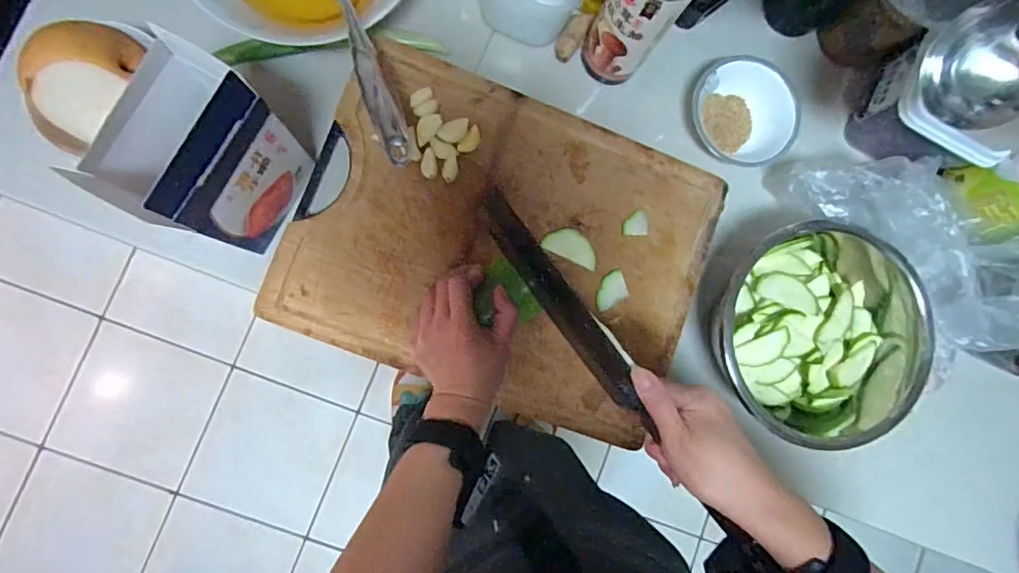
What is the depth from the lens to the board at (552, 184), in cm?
53.3
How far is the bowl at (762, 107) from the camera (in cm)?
58.6
